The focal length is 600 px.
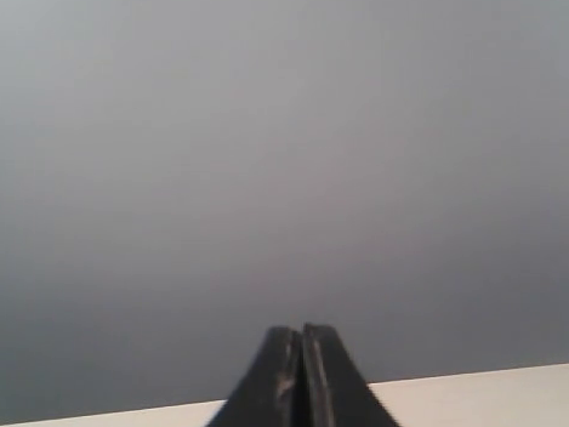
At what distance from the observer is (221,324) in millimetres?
926

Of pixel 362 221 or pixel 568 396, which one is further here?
pixel 362 221

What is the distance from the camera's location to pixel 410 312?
3.033 ft

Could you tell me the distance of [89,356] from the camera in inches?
36.73

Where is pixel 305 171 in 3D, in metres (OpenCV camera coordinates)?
(0.031, -0.062, 0.887)

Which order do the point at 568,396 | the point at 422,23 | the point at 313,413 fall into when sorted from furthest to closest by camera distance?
the point at 422,23
the point at 568,396
the point at 313,413

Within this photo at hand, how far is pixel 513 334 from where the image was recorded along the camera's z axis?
0.929 metres

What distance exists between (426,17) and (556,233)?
37.9cm

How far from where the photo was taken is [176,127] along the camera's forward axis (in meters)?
0.878

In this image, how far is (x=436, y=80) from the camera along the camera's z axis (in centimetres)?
86.7

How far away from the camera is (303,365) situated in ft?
0.319

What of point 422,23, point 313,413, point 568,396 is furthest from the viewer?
point 422,23

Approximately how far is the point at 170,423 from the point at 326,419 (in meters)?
0.659

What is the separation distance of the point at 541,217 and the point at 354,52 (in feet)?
1.236

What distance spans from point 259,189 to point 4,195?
1.218ft

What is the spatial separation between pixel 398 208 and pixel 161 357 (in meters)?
0.429

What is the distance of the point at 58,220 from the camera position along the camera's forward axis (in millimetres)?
901

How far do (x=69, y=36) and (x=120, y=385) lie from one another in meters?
0.523

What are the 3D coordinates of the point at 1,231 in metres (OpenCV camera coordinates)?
(-0.416, 0.026, 0.904)

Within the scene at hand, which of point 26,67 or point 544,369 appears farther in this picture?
point 26,67

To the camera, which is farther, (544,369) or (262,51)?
(262,51)

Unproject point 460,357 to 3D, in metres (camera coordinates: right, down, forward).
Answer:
(0.277, 0.226, 0.936)

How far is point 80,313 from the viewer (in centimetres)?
92.3
